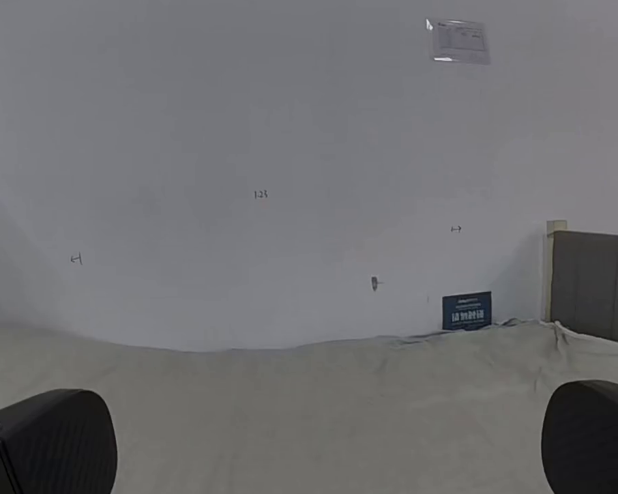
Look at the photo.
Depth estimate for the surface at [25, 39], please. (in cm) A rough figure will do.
about 106 cm
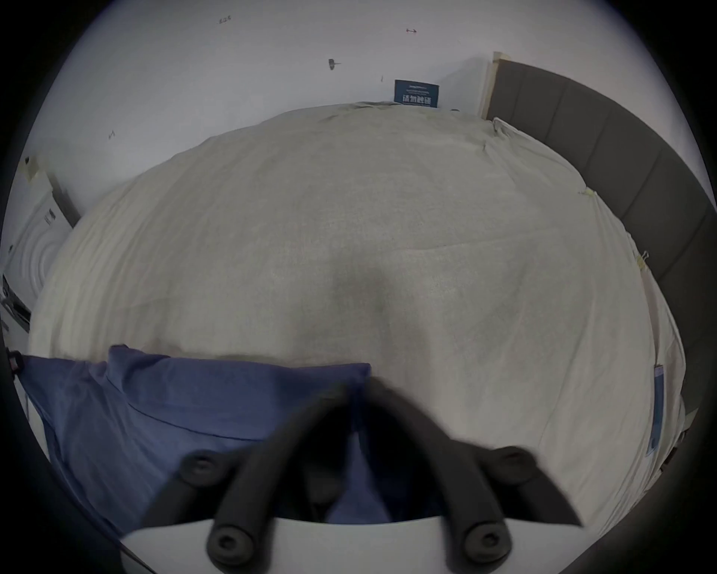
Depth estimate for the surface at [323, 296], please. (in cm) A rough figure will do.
about 15 cm
